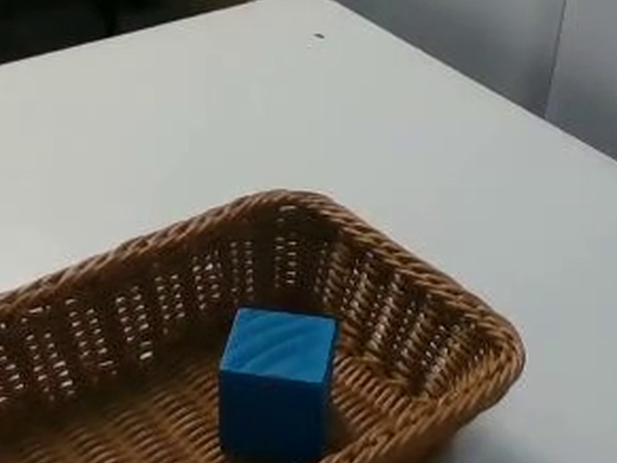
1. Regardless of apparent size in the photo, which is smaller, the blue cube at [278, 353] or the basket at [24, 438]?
the blue cube
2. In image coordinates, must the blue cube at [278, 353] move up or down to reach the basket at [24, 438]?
down
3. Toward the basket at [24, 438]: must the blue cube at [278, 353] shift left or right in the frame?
left
